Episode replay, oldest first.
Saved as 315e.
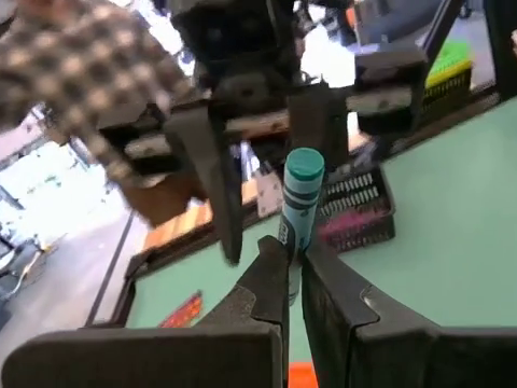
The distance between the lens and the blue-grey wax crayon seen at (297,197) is 8.5 centimetres.
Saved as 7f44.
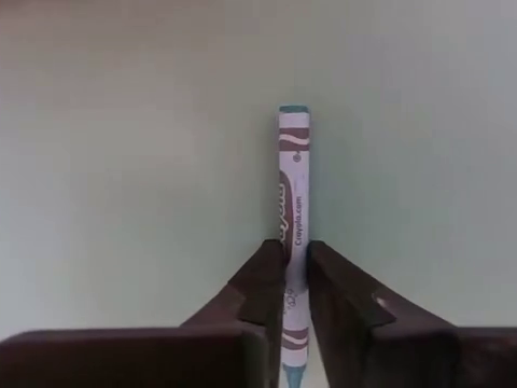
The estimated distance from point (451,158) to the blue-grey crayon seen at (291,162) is 4.8 centimetres.
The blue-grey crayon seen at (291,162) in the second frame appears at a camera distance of 9.2 centimetres.
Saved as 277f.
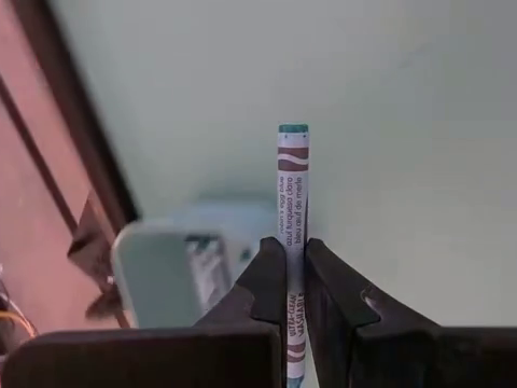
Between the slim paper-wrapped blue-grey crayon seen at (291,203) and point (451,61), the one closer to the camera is the slim paper-wrapped blue-grey crayon seen at (291,203).
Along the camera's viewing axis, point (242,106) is 20.0 centimetres out.
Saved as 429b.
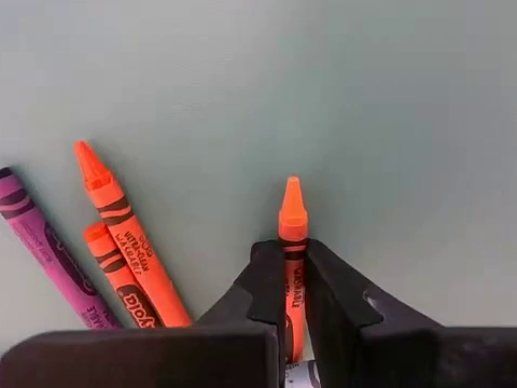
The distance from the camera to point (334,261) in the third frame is 8.8 centimetres.
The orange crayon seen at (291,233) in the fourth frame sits 9.8 centimetres from the camera.
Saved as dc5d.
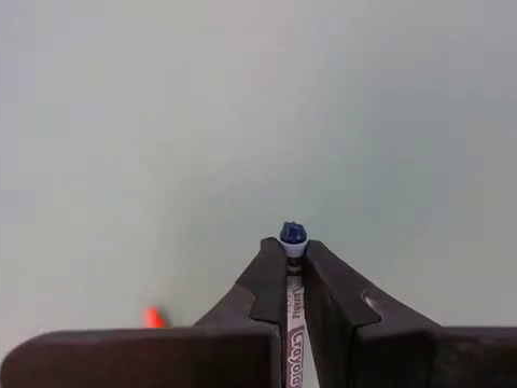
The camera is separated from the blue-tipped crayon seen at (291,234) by 10.0 centimetres.
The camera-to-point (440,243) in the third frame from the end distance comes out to 18.7 centimetres.
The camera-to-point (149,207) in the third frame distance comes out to 25.5 centimetres.
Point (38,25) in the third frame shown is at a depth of 21.2 centimetres.
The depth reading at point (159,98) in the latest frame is 13.6 centimetres.
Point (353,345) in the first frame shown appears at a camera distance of 5.8 centimetres.
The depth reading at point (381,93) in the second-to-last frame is 9.0 centimetres.
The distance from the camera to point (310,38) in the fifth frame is 12.8 centimetres.
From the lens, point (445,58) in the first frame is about 58.1 centimetres away.
